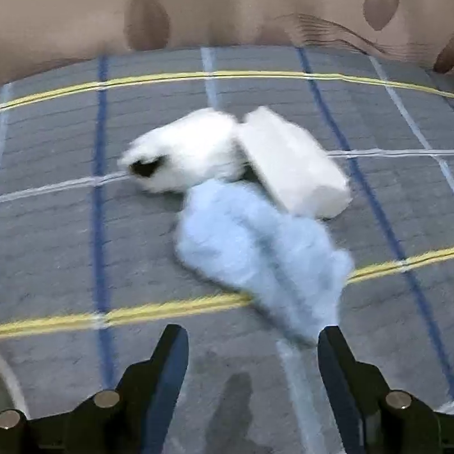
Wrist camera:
1. Which is nearer the right edge of the frame, the white foam block located at (299, 175) or the white fluffy plush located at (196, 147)?
the white foam block
2. After a horizontal flip of the picture, which one should I tell a viewer is the leftmost, the white fluffy plush or the white foam block located at (299, 175)?
the white foam block
